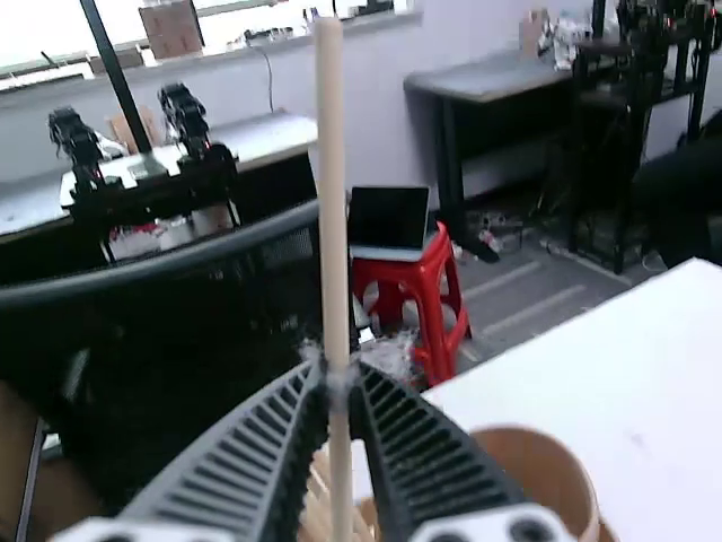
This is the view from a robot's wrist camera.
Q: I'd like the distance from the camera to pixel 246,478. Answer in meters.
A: 0.088 m
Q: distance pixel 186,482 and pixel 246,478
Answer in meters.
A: 0.010 m
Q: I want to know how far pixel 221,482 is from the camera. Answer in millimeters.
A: 86 mm
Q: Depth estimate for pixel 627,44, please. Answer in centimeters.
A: 155.5 cm
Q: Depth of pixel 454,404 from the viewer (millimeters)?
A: 532 mm
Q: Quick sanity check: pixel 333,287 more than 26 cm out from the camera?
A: No
